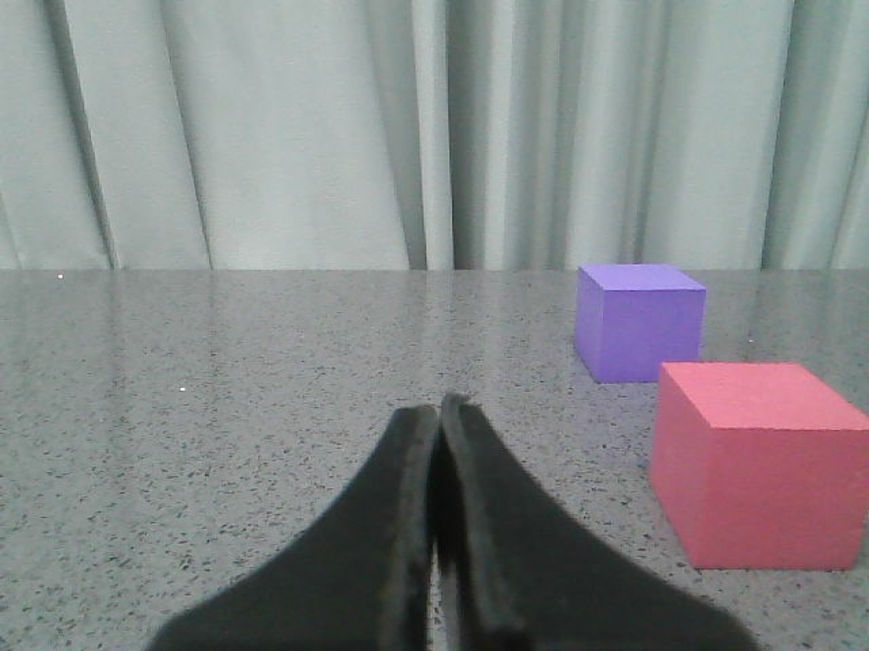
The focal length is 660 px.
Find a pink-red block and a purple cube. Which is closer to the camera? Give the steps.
Pink-red block: at (762, 450), depth ≈ 23.7 cm
Purple cube: at (638, 311), depth ≈ 39.6 cm
Comparison: 23.7 < 39.6
Closer to the camera: pink-red block
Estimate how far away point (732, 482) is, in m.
0.241
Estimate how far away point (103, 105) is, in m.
0.609
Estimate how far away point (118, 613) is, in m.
0.230
